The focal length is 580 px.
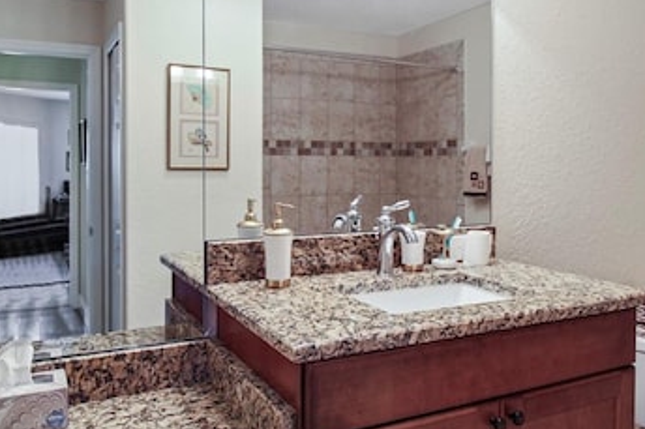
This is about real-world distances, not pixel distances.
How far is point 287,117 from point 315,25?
283 millimetres

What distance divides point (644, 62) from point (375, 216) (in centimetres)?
136

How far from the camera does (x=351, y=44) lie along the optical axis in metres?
1.74

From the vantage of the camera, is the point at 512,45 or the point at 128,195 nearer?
the point at 128,195

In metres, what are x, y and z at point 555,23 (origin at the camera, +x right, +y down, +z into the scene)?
(0.84, -0.69, 2.07)

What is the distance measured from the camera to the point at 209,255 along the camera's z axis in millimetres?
1478

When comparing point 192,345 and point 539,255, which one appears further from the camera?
point 539,255

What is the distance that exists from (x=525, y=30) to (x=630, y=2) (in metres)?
0.57

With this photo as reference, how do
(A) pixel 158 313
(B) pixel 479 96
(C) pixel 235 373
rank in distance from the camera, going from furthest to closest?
(B) pixel 479 96 → (A) pixel 158 313 → (C) pixel 235 373

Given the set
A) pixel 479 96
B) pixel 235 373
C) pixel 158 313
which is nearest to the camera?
pixel 235 373

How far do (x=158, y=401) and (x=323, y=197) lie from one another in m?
0.71

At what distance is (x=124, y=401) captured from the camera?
1338mm

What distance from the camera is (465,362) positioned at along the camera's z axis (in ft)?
4.03

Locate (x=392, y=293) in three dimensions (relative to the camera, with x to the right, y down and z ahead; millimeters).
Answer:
(192, 212, 1605)

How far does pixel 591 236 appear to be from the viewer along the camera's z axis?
7.28 ft

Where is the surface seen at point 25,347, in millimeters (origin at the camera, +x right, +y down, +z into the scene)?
(-652, 290, 1292)

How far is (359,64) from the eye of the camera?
1754 mm

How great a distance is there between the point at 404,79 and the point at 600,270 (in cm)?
112

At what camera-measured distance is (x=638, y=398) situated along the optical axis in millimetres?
2057

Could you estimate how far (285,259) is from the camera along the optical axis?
1.47 m

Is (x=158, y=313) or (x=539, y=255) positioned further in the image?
(x=539, y=255)

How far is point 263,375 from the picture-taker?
1.22 meters

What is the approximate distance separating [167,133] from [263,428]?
753 mm
